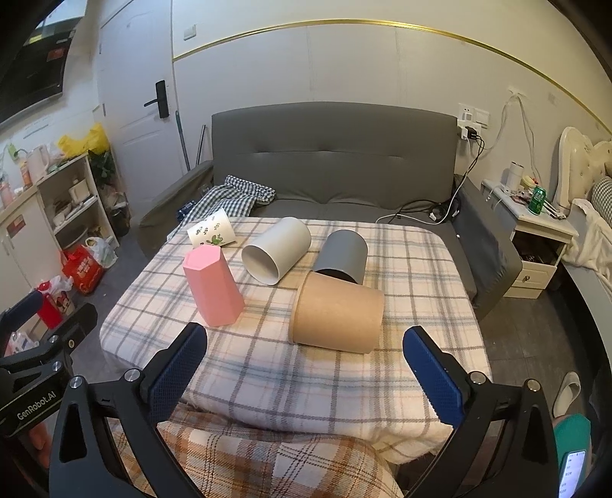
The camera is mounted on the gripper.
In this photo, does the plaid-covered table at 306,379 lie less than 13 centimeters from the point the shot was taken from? Nope.
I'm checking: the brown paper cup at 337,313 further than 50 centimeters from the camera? Nope.
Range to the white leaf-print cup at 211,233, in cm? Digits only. 39.7
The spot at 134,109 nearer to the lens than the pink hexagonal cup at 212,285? Nope.
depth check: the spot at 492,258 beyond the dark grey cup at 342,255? Yep.
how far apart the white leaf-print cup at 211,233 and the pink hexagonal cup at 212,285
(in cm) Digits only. 17.2
